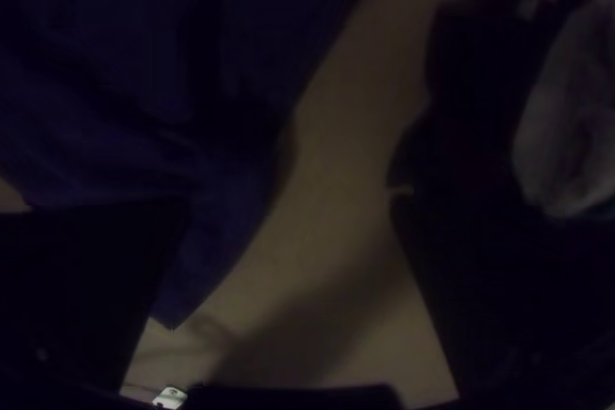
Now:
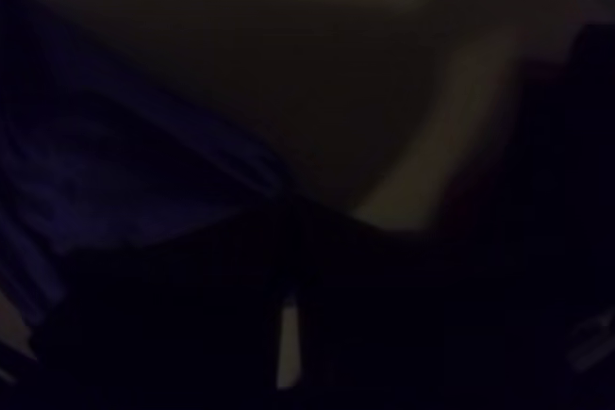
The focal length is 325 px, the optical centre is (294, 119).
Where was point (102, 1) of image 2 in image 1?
out of view
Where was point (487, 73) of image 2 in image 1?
out of view
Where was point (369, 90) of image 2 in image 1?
out of view
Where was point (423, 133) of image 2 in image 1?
out of view
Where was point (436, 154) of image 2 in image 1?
out of view
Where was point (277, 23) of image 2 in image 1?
out of view
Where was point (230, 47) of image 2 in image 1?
out of view
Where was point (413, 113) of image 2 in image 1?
out of view
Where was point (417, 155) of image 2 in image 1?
out of view
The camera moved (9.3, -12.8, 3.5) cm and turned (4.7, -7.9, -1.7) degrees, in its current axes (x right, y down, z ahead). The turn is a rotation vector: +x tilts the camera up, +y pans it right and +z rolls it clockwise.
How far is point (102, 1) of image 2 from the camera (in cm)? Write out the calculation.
Match in image 1: out of view, so can't triangulate
Estimated depth ≈ 19.8 cm
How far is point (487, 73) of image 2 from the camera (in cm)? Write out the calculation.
Match in image 1: out of view, so can't triangulate
Estimated depth ≈ 16.3 cm
